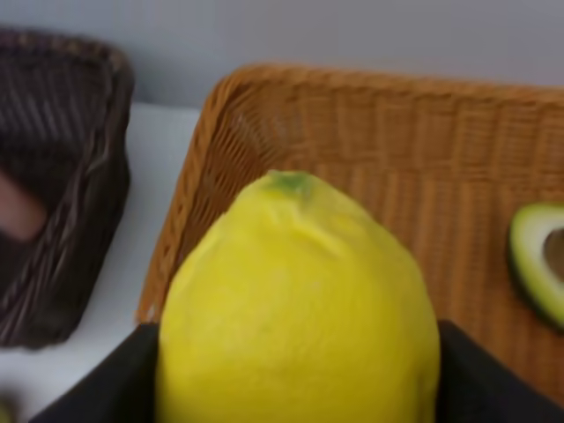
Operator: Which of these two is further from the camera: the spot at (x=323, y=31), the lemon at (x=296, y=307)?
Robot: the spot at (x=323, y=31)
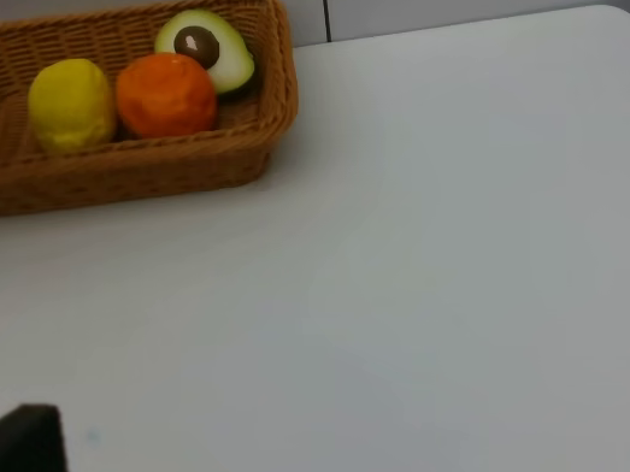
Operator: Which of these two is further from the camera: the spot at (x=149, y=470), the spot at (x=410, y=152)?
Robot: the spot at (x=410, y=152)
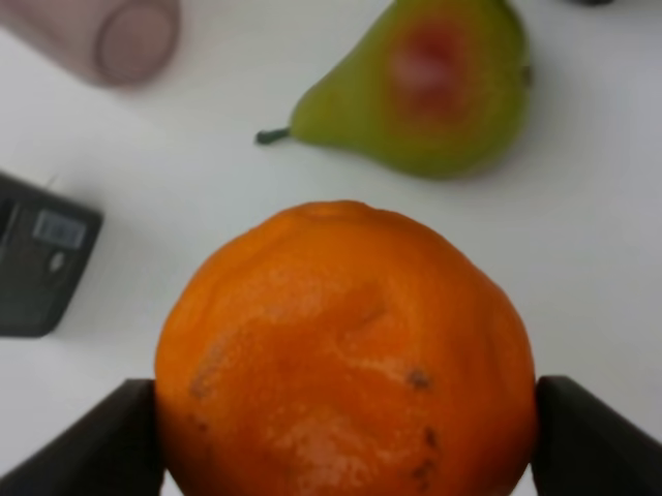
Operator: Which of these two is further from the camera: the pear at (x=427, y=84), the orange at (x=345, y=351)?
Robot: the pear
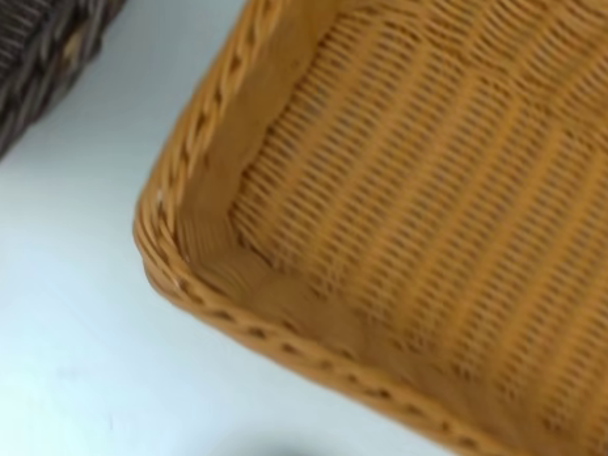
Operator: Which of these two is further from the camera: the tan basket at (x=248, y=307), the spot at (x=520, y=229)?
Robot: the spot at (x=520, y=229)
